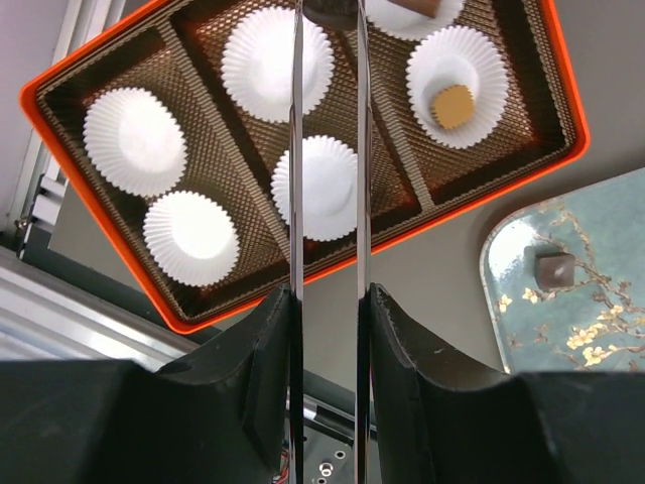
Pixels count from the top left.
If a pan meant to centre the dark square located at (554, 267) went the right way but far too far, which edge of the view would the dark square drift toward, left or right?
(1) right
(2) left

2

Swinging the camera to the right, is the white paper cup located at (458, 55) lost from view earlier or later than the middle of the current shot?
(1) later
(2) earlier

1

